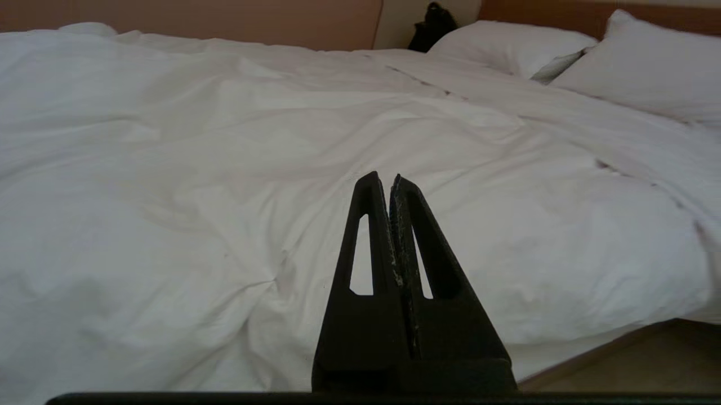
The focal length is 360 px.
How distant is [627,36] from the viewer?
1.357 m

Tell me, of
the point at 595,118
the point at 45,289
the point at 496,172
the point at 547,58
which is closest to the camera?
the point at 45,289

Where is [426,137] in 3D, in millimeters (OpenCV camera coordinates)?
(122, -123, 685)

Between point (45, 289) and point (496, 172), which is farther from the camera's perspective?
point (496, 172)

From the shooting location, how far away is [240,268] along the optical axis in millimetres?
358

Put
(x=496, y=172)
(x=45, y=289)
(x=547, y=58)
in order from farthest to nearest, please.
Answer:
1. (x=547, y=58)
2. (x=496, y=172)
3. (x=45, y=289)

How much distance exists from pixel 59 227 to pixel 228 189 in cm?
16.3

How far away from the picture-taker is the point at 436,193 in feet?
1.690

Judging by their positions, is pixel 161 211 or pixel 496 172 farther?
pixel 496 172

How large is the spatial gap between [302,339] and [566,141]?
780 mm

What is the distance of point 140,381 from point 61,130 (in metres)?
0.340

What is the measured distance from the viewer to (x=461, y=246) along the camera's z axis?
462mm

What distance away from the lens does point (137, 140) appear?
0.476 meters

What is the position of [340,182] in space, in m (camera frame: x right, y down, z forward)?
(-0.028, -0.026, 0.464)

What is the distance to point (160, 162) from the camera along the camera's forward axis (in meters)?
0.438

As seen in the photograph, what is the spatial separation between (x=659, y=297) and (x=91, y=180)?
0.825 m

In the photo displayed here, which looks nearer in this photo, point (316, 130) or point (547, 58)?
point (316, 130)

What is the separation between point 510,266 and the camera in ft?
1.563

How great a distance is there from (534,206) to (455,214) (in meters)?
0.150

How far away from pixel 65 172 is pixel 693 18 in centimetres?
192.1

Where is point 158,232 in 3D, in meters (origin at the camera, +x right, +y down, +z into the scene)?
(-0.196, 0.028, 0.346)

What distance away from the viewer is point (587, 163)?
74.1 centimetres

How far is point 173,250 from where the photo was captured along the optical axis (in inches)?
13.38
